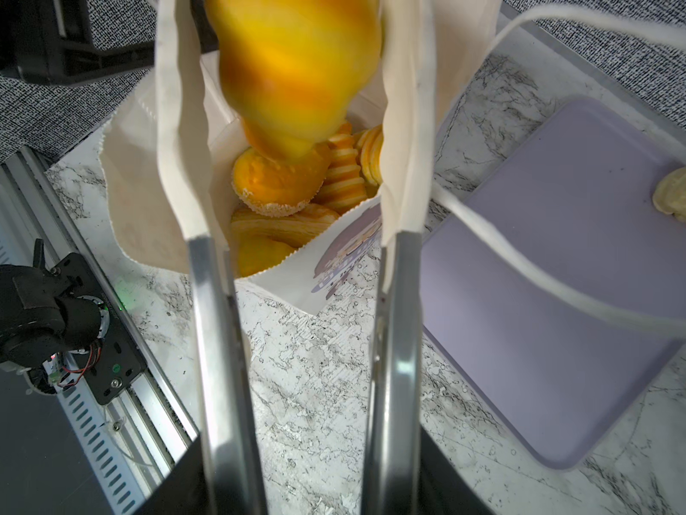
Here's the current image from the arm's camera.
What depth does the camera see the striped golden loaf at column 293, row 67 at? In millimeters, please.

86 mm

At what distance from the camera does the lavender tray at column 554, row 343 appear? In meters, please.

0.372 m

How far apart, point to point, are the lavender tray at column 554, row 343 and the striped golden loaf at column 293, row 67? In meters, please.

0.416 m

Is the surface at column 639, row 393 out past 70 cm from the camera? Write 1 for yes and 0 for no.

0

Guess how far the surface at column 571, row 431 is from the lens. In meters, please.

0.355 m

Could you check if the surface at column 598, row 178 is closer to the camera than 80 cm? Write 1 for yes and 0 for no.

1

